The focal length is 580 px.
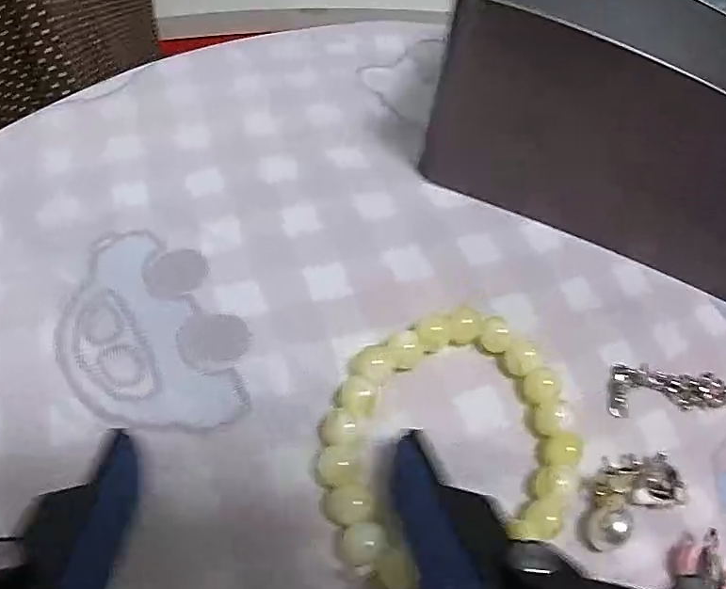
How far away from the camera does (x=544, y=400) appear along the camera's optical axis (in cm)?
14.3

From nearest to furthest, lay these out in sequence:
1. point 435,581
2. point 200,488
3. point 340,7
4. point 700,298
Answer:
1. point 435,581
2. point 200,488
3. point 700,298
4. point 340,7

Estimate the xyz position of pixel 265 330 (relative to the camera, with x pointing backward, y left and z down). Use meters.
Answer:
(-0.145, 0.025, 0.009)

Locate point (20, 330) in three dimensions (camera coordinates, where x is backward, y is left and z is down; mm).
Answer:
(-133, 90, 10)

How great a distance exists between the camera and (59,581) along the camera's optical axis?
0.065 m

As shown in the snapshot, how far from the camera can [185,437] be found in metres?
0.124

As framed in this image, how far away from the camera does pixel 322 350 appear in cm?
14.4

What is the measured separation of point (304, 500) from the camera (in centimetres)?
12.0

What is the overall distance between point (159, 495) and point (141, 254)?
0.070 metres

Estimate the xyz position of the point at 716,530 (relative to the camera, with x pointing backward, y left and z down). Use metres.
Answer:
(-0.126, -0.099, 0.062)

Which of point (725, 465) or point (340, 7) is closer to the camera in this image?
point (725, 465)

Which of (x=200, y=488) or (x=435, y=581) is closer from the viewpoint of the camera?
(x=435, y=581)

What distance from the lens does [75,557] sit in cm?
7.1

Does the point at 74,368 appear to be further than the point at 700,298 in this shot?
No

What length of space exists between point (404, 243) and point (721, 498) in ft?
0.396

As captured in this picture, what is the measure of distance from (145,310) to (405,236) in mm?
78

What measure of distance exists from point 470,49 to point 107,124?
0.417 feet

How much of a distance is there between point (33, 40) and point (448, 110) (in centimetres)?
41.2

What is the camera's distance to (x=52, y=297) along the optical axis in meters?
0.141

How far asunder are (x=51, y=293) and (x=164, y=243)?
36mm

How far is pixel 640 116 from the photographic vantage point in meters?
0.144

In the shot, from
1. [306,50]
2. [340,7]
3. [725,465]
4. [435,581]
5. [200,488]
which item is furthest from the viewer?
[340,7]

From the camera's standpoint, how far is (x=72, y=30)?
458 millimetres
